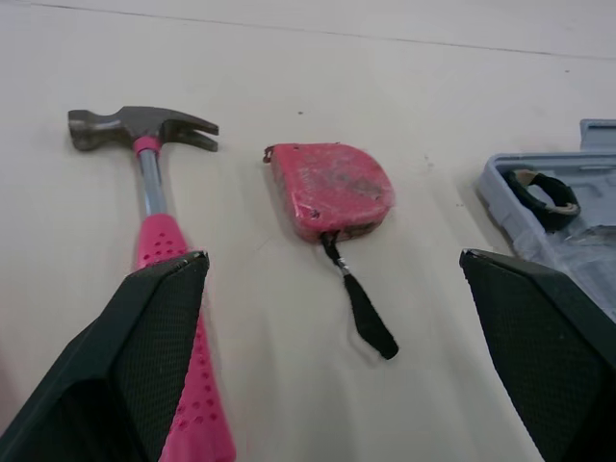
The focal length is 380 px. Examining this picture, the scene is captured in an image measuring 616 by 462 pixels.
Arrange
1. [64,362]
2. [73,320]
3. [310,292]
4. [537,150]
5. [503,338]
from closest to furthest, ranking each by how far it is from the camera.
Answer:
1. [64,362]
2. [503,338]
3. [73,320]
4. [310,292]
5. [537,150]

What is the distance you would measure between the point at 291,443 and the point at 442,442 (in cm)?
5.7

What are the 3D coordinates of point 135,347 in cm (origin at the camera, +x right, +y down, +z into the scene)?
(-2.9, 1.9, 6.4)

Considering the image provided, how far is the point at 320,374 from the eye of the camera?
0.146 metres

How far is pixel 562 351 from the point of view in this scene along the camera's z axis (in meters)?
0.064

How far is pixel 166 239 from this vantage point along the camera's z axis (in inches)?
6.04

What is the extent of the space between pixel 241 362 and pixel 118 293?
0.081m

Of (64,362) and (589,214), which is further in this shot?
(589,214)

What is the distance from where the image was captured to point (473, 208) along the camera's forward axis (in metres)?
0.219

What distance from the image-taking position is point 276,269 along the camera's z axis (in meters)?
0.170

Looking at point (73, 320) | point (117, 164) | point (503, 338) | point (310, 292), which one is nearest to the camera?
point (503, 338)

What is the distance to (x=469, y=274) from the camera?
0.320 feet

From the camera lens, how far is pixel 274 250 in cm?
17.6

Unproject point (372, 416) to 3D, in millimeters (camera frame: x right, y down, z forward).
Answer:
(25, 69, 141)

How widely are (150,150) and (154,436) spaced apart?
150 millimetres

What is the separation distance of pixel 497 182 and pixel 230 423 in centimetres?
18.0

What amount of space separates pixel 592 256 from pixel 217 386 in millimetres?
205

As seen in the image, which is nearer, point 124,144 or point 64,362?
point 64,362

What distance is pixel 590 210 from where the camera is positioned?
22.2 centimetres

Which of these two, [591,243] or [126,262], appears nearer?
[126,262]

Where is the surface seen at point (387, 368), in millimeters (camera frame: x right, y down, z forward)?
(33, 55, 153)

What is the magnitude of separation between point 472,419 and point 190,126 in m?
0.189

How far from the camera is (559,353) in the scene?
0.213 feet
